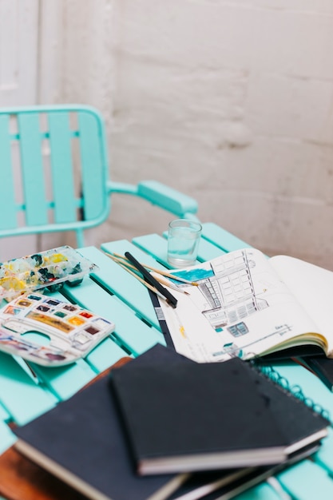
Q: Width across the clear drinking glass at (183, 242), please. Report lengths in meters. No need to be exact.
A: 0.05
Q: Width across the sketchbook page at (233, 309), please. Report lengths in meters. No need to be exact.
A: 0.21
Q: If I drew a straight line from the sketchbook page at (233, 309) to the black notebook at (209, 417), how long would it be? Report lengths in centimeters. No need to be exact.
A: 33
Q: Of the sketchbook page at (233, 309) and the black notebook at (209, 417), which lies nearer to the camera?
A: black notebook
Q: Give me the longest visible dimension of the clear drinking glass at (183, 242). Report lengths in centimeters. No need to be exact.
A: 8
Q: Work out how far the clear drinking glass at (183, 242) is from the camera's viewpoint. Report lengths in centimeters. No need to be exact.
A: 151
